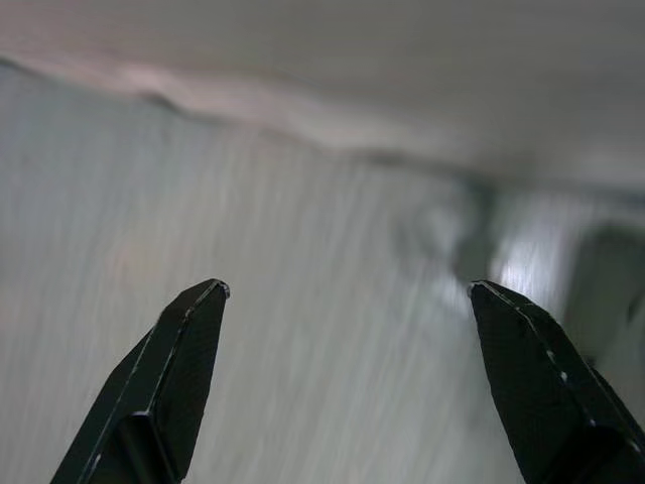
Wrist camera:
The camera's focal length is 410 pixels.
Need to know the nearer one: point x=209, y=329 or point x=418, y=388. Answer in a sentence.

That would be point x=209, y=329.

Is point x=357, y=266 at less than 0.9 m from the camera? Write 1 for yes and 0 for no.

1

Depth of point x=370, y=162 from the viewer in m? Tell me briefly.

0.500 m.

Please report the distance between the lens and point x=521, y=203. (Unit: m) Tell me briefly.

About 0.471 m from the camera.

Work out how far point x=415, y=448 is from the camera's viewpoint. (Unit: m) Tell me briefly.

0.495 m or so.

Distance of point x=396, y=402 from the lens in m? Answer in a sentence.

I'd say 0.504 m.

